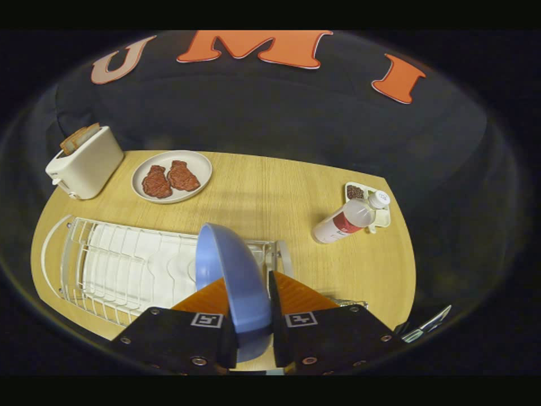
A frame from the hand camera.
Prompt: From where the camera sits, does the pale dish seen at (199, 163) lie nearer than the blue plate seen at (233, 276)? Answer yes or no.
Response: no

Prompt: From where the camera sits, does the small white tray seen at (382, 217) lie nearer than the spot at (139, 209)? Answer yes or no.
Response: no

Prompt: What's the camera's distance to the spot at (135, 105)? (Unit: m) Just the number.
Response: 0.368

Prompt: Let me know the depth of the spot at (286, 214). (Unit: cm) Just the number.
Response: 41.2

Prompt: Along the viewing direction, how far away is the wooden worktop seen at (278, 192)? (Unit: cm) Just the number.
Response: 44.4

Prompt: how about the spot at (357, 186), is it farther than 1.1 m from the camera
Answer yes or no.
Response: no

